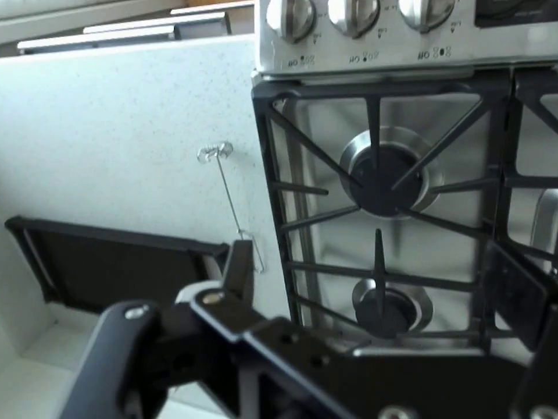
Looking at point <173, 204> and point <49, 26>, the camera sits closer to point <173, 204>.
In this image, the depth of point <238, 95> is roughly 53.7 centimeters.
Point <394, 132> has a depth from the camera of 47.2 centimeters.
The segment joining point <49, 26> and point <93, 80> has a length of 52.6 centimeters.
